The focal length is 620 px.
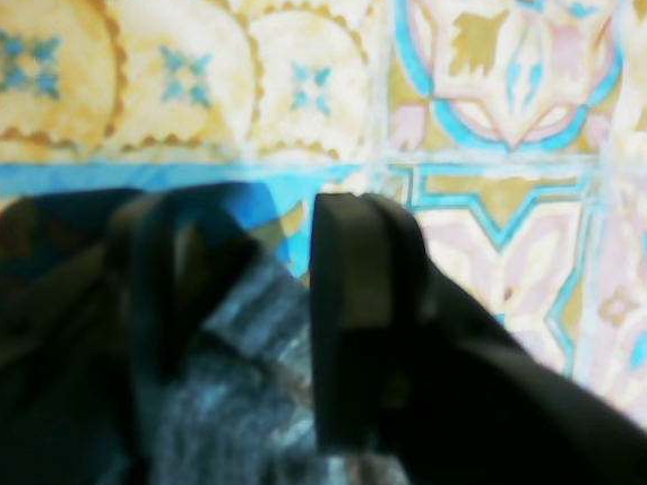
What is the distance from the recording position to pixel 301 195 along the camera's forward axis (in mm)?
137

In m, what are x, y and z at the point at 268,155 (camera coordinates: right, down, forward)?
(-0.012, -0.018, 0.132)

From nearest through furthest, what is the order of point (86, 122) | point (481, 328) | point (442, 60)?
1. point (481, 328)
2. point (86, 122)
3. point (442, 60)

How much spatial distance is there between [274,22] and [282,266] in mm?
51

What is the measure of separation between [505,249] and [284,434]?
8.4 cm

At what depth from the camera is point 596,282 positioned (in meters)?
0.201

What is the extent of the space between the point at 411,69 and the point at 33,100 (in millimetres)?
87

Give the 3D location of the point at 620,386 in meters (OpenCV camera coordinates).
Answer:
(0.098, 0.048, 0.213)

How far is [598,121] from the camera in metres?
0.195

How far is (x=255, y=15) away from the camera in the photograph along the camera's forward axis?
0.127m

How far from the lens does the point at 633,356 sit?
216 mm

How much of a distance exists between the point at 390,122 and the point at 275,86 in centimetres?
3.2

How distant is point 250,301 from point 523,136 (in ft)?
0.316

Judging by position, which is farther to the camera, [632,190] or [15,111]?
[632,190]

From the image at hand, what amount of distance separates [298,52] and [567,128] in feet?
0.302

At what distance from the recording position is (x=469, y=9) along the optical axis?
161 millimetres

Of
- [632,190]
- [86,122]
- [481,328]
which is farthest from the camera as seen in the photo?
[632,190]

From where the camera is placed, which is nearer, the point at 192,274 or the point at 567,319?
the point at 192,274

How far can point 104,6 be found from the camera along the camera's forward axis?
4.33 inches

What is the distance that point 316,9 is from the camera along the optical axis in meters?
0.135

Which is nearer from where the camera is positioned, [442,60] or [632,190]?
[442,60]

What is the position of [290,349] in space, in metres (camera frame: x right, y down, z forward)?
(-0.007, 0.023, 0.128)

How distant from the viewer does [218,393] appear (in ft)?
0.395
